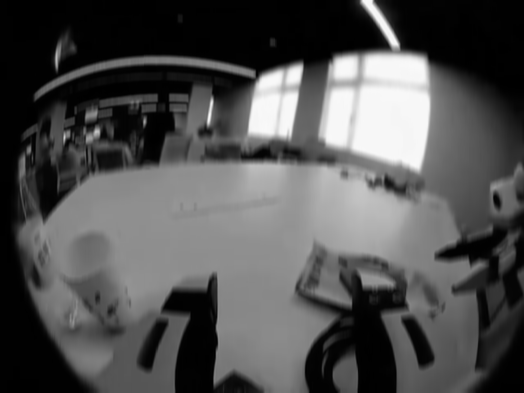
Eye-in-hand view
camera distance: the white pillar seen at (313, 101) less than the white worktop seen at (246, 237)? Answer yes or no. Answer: No
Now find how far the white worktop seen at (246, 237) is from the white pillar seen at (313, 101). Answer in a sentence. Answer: It's about 3.13 metres.
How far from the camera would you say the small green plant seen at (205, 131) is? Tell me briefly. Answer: Roughly 3.09 metres from the viewpoint.
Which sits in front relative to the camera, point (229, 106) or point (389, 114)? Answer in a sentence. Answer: Point (389, 114) sits closer.
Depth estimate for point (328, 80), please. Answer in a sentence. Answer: Point (328, 80) sits about 2.39 metres away.
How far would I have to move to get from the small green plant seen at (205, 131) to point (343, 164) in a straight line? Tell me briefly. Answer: Just about 2.70 metres.
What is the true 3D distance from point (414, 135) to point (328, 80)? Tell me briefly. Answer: Somewhere around 1.71 metres.
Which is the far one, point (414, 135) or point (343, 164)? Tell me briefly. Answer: Point (343, 164).
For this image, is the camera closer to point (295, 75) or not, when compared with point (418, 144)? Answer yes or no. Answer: No
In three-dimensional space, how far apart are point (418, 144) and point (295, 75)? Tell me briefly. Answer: About 2.69 metres apart.
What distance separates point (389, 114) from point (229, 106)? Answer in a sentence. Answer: That's roughly 4.83 metres.
